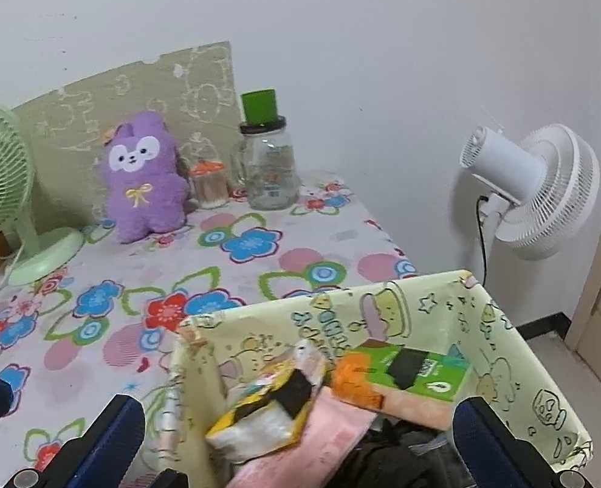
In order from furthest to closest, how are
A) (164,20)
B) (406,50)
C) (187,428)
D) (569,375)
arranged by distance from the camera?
(569,375), (406,50), (164,20), (187,428)

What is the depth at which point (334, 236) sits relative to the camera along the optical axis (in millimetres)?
504

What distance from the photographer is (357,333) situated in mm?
245

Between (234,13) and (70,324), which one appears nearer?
(70,324)

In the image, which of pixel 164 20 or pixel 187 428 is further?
pixel 164 20

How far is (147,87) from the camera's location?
0.602 meters

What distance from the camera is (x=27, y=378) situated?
0.321 m

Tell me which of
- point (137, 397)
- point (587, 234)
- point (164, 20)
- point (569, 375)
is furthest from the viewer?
point (569, 375)

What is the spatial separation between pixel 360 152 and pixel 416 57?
0.236m

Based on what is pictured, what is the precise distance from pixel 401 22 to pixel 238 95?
349 millimetres

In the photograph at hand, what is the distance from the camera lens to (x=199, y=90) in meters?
0.627

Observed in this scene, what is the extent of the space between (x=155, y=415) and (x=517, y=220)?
2.270 ft

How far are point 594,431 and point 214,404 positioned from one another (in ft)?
4.161

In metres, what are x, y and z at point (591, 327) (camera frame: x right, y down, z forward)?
(1.033, 0.255, 1.006)

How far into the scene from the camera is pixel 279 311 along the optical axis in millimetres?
230

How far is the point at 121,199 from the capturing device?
1.824ft

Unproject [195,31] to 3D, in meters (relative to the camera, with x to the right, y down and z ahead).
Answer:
(-0.183, -0.384, 0.574)

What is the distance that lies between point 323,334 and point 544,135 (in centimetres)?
68.6

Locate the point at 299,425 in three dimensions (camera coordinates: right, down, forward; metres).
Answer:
(0.000, 0.089, 0.171)

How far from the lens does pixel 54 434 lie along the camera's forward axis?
0.841 feet

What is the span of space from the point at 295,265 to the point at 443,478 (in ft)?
1.070

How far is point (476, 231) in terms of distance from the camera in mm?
884

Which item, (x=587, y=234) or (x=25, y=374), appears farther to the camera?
(x=587, y=234)
